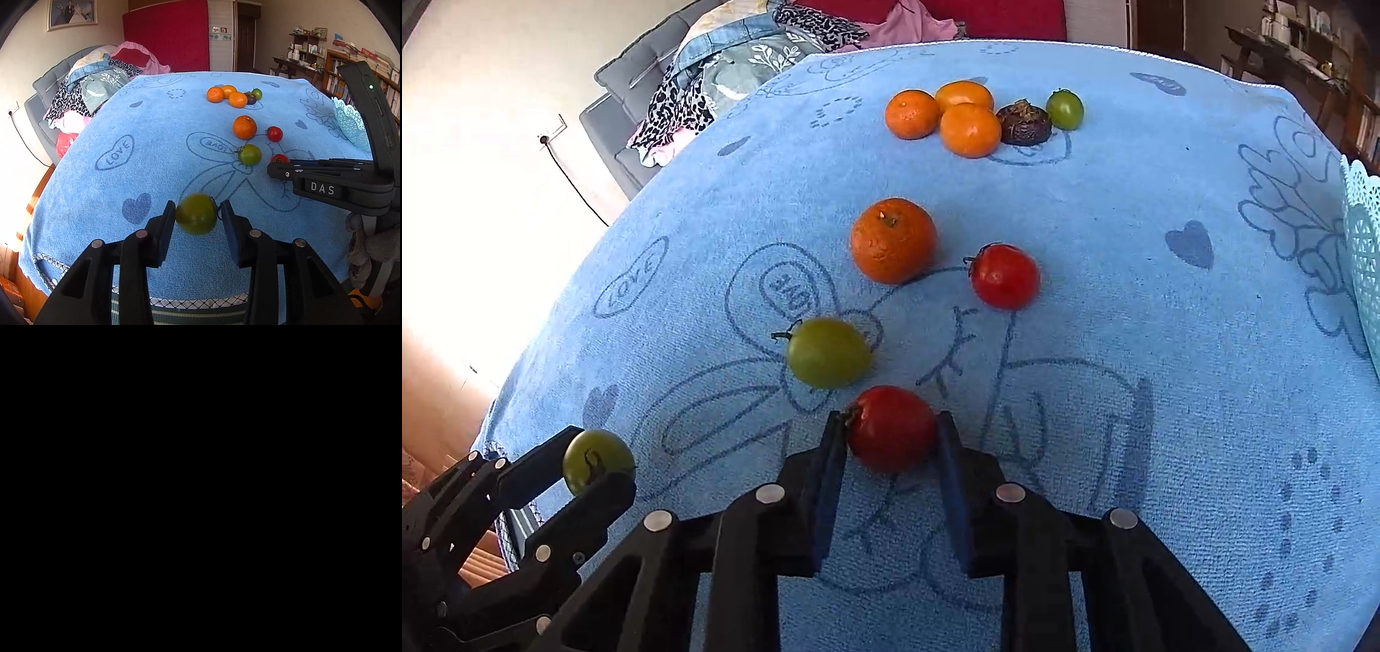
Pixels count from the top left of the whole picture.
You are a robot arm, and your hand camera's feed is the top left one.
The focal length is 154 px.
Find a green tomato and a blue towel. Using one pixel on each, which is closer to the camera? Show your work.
Green tomato: at (196, 213), depth: about 10.8 cm
Blue towel: at (149, 175), depth: about 18.5 cm
Comparison: 10.8 < 18.5
Closer to the camera: green tomato
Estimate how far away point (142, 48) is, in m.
1.604
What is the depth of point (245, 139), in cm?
23.4
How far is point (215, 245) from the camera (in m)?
0.129
